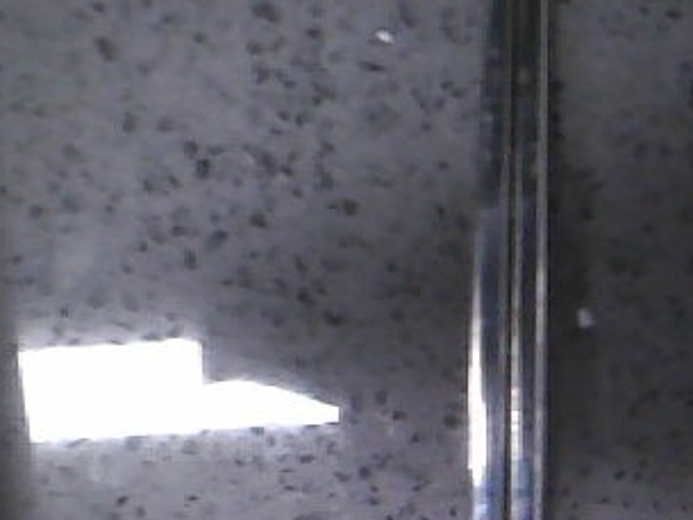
(1) Not the pixel distance, the real one: how far is the surface at [380, 389] from the surface at [110, 21], in millimeters? Roughly is fine. Reply in plain English.
Solution: Estimated: 69 millimeters.
(2) If I'm looking through this camera, how far away is the surface at [151, 182], in millimeters? Roughly is fine. Reply in plain English.
Solution: Around 179 millimeters.
(3) Quick check: how far is the surface at [157, 437] from the surface at [151, 182], in millimeters? Roughly is fine. Reply in plain English.
Solution: Approximately 41 millimeters.
(4) Checking: how far is the surface at [96, 389] from my camera right now, in millimeters? Roughly is fine. Reply in plain English.
Solution: Roughly 184 millimeters.
(5) The surface at [248, 10] from the surface at [232, 439], distance, in millimeters? Roughly is fine. Reply in plain English.
Solution: Straight line: 67 millimeters.
(6) Please report the distance between the lens and the surface at [232, 439]. Measure in millimeters. Roughly is fine. Reply in plain English.
Solution: That's 183 millimeters.
(7) What's the distance to the surface at [248, 10] from the camera position, in millimeters? Roughly is fine. Reply in plain English.
Solution: 174 millimeters from the camera.
